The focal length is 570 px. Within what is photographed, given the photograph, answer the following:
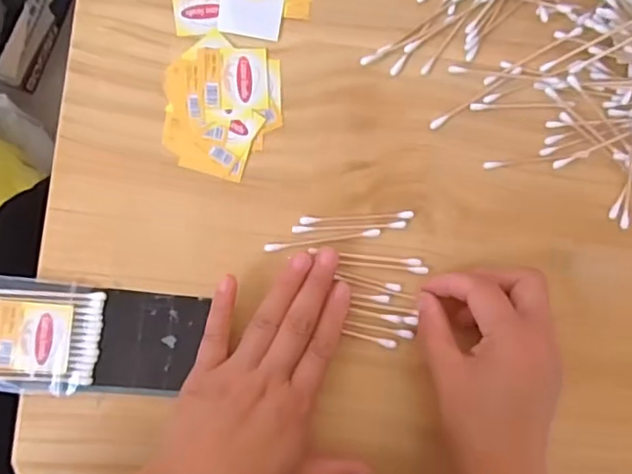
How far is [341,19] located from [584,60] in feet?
0.527

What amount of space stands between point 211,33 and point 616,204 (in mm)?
285

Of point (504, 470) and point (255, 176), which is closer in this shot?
point (504, 470)

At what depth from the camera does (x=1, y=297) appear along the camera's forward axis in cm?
34.4

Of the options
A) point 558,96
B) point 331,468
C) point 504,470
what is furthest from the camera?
point 558,96

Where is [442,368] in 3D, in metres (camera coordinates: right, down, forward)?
(0.071, 0.073, 0.316)

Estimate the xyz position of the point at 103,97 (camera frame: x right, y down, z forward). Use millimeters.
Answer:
(-130, -85, 357)

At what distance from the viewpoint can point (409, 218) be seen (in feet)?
1.176

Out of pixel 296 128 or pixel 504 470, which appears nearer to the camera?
pixel 504 470

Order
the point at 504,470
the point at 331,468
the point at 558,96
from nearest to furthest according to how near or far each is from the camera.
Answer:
1. the point at 504,470
2. the point at 331,468
3. the point at 558,96

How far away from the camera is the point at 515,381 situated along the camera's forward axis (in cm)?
28.7

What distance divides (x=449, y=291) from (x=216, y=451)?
15.6cm

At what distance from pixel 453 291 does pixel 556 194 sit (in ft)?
0.327

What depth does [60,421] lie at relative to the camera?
0.348m

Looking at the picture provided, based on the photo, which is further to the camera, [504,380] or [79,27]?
[79,27]

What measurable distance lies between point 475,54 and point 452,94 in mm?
31

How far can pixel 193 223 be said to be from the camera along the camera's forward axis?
355 millimetres

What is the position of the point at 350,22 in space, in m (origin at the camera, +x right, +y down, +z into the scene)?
(0.023, -0.139, 0.367)

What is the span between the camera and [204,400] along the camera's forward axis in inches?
12.57

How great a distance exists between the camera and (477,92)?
1.202 ft

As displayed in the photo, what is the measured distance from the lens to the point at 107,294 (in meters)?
0.352

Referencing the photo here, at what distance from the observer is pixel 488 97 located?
1.201 ft
